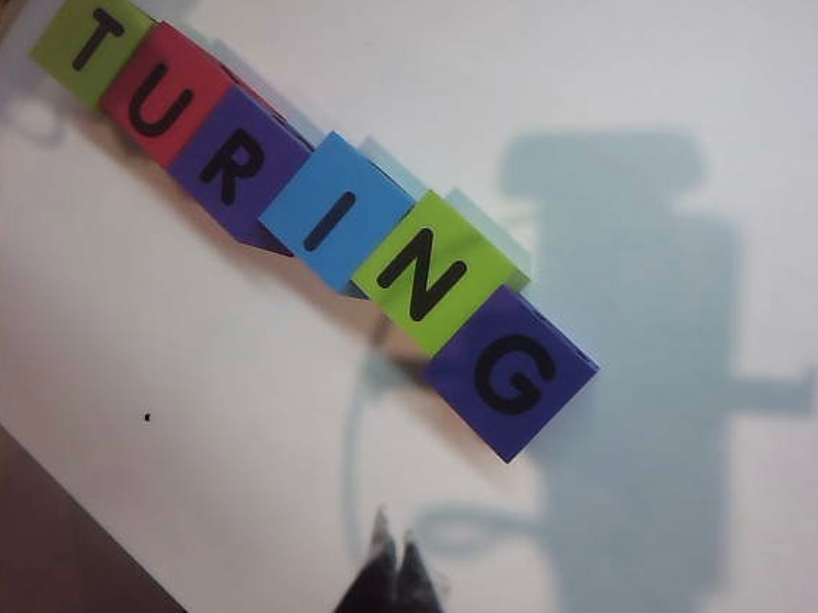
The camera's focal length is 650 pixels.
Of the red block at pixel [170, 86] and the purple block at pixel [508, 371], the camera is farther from the red block.
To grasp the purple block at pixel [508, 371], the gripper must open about 4.9 cm.
